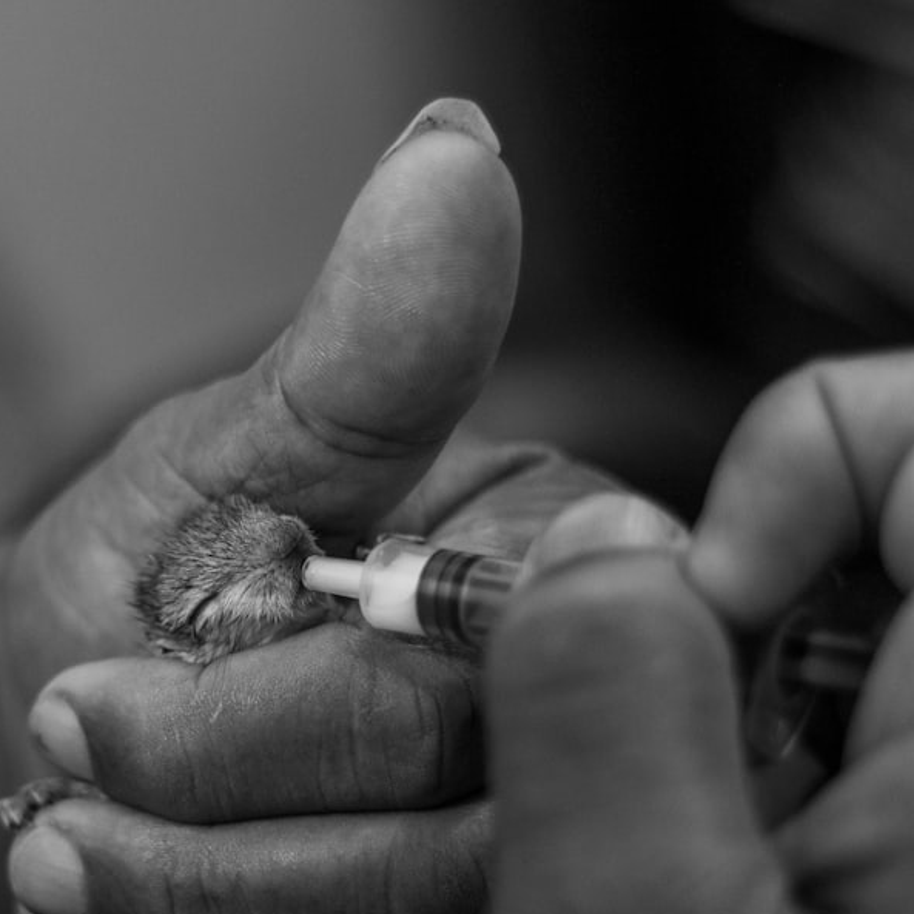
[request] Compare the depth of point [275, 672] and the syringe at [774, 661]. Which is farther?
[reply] Point [275, 672]
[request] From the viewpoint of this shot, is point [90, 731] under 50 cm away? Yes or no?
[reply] Yes
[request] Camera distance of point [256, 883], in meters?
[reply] Approximately 0.279 m
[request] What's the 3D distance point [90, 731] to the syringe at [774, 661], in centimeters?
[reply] Approximately 12.6 cm
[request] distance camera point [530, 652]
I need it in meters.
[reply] Approximately 0.183 m
